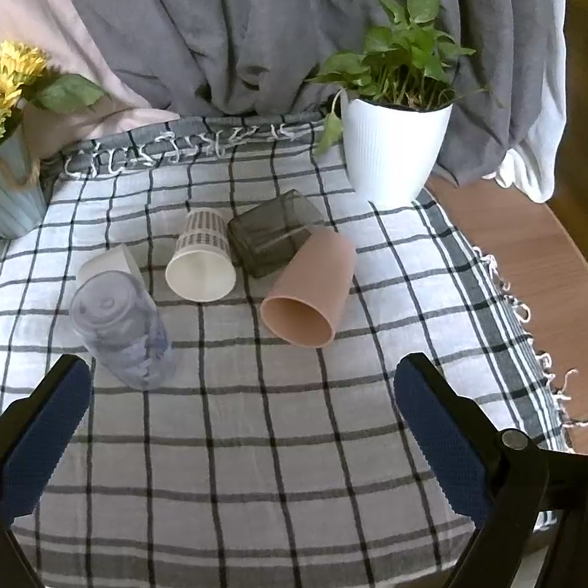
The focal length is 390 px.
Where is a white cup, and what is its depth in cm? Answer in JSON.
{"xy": [199, 271], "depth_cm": 40.1}
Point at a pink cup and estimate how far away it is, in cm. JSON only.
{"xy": [325, 259], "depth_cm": 37.1}
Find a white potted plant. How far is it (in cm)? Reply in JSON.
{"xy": [395, 100], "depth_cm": 40.5}
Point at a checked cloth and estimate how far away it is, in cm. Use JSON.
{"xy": [273, 476], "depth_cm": 29.6}
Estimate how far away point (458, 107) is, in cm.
47.7
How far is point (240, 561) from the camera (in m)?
0.245
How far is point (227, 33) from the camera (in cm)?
49.5
